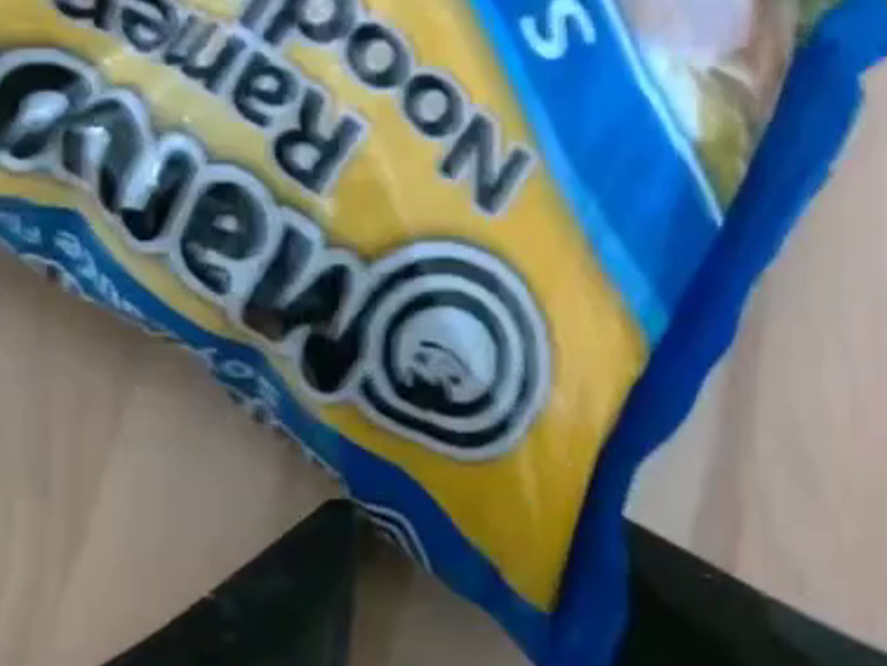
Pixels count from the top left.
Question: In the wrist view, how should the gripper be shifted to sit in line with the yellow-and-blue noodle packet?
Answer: 0.5 centimeters to the left; 4.9 centimeters up

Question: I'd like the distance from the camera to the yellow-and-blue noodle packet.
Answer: approx. 7.5 centimeters

